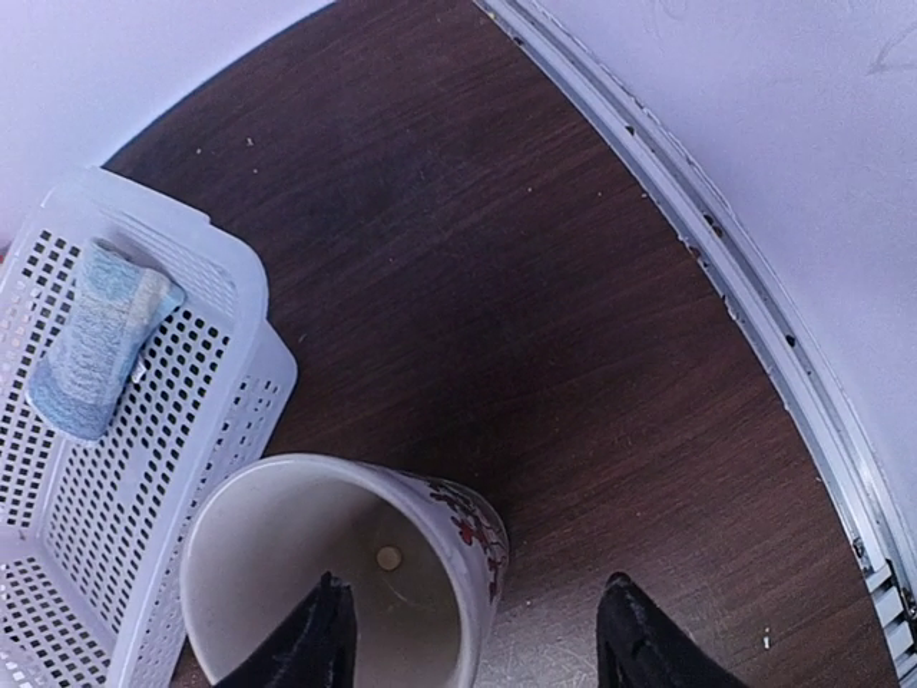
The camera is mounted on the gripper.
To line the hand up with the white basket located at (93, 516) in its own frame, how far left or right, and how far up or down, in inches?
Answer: Left 11.6 inches, down 6.1 inches.
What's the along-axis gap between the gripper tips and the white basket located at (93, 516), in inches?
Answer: Approximately 5.7 inches.
